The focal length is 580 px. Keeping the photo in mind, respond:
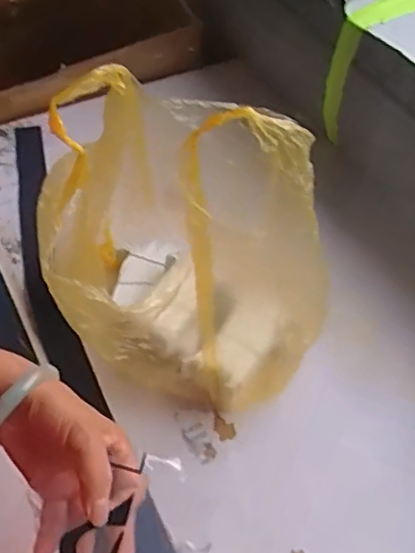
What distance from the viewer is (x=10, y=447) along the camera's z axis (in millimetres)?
442

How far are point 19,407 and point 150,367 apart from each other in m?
0.168

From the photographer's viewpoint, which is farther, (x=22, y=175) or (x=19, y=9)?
(x=19, y=9)

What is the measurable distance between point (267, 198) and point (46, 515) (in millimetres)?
321

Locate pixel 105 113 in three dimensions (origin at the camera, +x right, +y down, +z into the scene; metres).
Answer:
(-0.084, -0.136, 0.471)

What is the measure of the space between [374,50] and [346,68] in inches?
2.33

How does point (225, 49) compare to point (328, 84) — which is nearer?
point (328, 84)

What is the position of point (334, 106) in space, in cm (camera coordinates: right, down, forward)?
(17.6, -23.5, 77.5)

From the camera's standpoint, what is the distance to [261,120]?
0.423 meters

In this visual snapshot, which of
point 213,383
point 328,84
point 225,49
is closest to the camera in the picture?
point 213,383

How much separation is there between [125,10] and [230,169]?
53.4 centimetres

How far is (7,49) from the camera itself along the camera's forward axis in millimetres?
1051

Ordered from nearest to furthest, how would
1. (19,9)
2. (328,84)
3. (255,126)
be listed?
(255,126)
(328,84)
(19,9)

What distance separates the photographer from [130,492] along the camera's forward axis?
0.430 m

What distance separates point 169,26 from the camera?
0.878 m

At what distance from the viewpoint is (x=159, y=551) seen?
534 mm

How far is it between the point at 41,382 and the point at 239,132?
0.281 meters

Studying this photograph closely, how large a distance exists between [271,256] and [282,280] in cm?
2.6

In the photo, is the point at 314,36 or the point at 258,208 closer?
the point at 258,208

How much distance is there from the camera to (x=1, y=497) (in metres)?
0.558

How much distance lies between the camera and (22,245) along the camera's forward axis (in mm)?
715

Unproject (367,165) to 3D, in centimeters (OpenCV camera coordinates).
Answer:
(21.4, -14.9, 75.8)

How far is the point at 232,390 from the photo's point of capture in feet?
1.832
